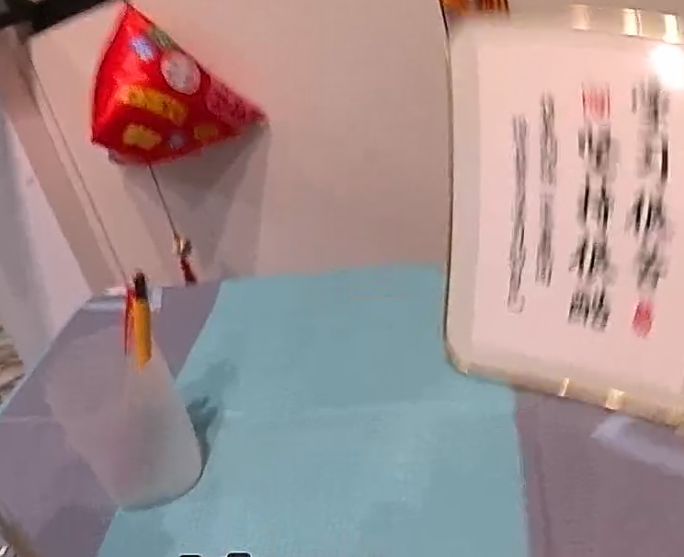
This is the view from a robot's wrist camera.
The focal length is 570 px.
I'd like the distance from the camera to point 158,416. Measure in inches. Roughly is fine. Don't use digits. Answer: twelve inches
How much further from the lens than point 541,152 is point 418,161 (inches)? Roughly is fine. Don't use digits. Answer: thirteen inches
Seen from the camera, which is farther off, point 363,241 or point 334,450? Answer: point 363,241
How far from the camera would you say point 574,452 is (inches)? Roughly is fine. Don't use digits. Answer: twelve inches
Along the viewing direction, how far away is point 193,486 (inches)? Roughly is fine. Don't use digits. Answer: thirteen inches
